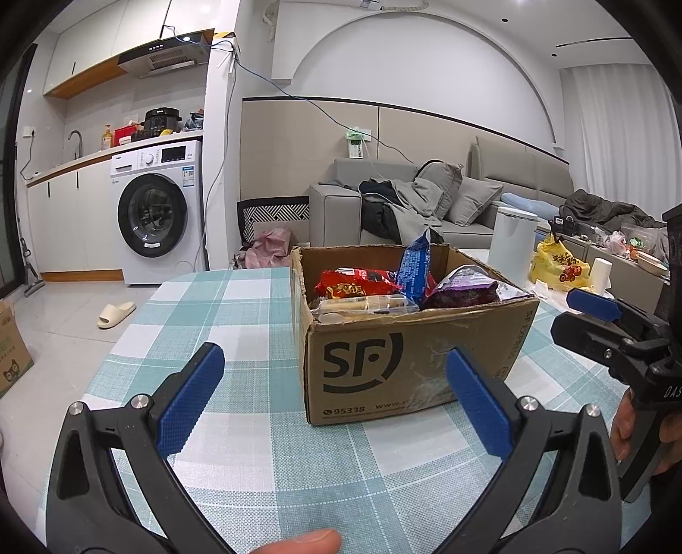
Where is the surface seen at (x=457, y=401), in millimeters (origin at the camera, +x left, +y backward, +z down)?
(-107, -209, 115)

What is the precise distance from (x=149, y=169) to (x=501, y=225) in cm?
159.1

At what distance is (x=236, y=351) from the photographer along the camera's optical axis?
0.882 feet

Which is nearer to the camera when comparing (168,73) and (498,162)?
(168,73)

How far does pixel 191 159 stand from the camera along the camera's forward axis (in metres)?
1.13

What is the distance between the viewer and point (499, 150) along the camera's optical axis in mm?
1857

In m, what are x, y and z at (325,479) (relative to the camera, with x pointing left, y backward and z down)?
(0.009, -0.143, 0.139)

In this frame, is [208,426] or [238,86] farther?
[238,86]

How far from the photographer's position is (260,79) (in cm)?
144.3

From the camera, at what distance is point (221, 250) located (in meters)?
1.41

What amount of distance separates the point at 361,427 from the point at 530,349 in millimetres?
245

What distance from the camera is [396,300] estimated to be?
0.20 m

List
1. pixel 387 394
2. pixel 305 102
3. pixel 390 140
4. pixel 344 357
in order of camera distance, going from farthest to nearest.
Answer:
pixel 390 140 → pixel 305 102 → pixel 387 394 → pixel 344 357

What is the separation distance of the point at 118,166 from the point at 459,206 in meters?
2.08

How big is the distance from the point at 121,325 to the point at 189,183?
0.81 metres

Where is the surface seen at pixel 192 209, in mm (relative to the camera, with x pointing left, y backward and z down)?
(795, -1234, -361)

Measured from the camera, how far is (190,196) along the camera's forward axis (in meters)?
1.20

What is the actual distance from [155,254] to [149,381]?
1.32 meters

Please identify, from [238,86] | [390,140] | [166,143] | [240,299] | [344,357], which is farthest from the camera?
[390,140]

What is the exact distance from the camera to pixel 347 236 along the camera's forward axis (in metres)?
1.30

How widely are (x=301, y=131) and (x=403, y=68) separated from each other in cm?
102.5

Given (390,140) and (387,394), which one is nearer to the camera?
(387,394)

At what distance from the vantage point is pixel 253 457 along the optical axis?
0.15 meters
